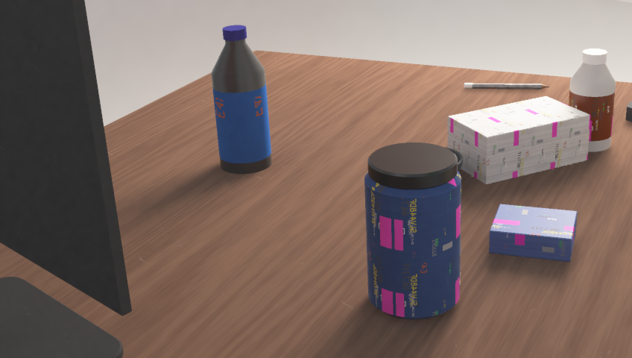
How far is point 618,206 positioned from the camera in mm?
1035

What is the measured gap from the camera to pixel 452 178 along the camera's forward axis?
0.795 meters

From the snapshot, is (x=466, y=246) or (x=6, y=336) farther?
(x=466, y=246)

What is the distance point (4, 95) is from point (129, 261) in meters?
0.385

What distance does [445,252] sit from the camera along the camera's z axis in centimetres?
81.1

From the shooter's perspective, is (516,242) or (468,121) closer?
(516,242)

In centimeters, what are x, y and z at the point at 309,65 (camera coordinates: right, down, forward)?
(-1.2, -20.7, 164.0)

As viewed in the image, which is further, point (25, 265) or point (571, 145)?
point (571, 145)

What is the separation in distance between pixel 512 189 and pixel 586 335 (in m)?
0.321

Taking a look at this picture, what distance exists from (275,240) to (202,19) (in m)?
4.194

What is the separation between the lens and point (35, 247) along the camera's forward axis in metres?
0.661

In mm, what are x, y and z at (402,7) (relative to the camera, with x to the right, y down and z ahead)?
(482, -958, 5056)

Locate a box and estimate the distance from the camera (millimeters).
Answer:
(533, 233), 926 millimeters

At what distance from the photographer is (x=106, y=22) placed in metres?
5.096

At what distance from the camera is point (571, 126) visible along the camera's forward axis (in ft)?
3.714

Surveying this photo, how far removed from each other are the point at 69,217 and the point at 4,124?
8.8 centimetres

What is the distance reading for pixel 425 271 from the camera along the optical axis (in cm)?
81.0

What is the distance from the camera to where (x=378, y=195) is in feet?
2.613
